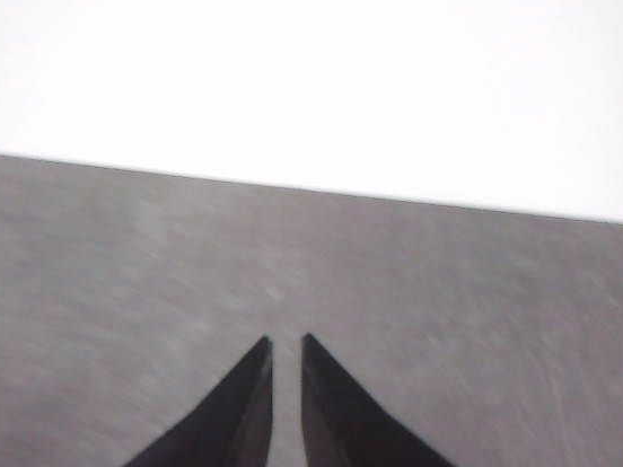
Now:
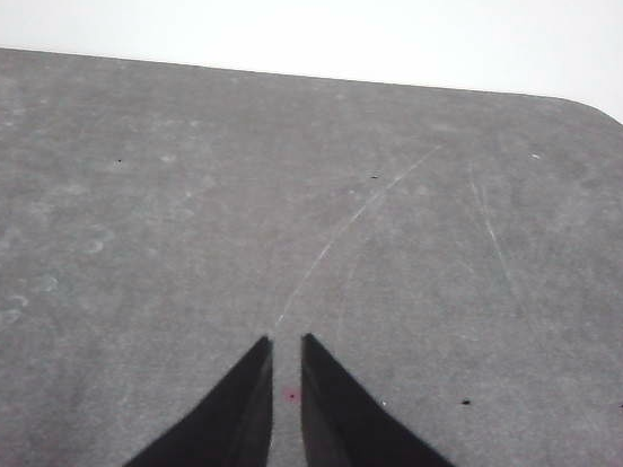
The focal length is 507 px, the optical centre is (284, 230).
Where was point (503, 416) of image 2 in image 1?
out of view
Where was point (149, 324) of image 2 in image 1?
out of view
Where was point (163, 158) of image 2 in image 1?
[273, 295]
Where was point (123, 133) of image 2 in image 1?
[242, 266]
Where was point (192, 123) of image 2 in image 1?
[297, 255]
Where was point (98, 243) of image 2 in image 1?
hidden
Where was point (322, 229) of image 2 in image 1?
[404, 381]
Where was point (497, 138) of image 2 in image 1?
[580, 279]
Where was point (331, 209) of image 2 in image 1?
[413, 358]
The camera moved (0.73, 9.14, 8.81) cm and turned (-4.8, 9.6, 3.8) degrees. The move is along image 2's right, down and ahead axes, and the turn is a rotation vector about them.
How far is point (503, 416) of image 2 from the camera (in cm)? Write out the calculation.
Match in image 1: out of view, so can't triangulate
Depth by eye: about 26.1 cm
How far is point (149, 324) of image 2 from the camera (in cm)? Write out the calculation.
Match in image 1: out of view, so can't triangulate
Depth by eye: about 28.4 cm
